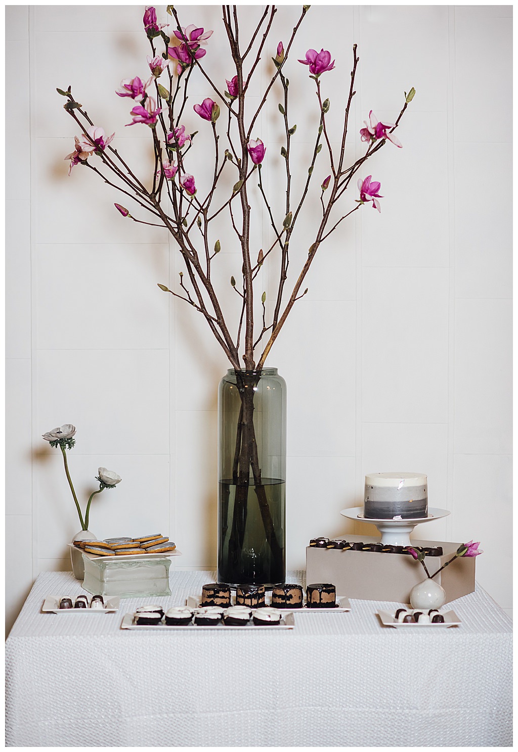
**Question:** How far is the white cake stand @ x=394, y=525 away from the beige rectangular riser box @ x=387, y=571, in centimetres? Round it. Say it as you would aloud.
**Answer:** Eleven centimetres

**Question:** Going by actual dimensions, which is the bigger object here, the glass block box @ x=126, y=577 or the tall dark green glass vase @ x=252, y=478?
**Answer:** The tall dark green glass vase

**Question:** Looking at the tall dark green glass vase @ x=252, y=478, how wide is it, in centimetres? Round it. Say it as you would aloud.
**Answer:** Fifteen centimetres

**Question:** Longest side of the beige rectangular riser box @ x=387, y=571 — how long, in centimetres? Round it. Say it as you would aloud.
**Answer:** Thirty-seven centimetres

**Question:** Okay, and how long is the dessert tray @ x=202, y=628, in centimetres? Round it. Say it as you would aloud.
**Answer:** Thirty-five centimetres

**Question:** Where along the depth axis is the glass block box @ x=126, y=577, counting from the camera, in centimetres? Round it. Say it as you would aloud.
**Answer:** Two hundred thirty-six centimetres

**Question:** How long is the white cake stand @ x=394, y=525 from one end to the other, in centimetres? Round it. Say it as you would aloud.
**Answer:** Twenty-four centimetres

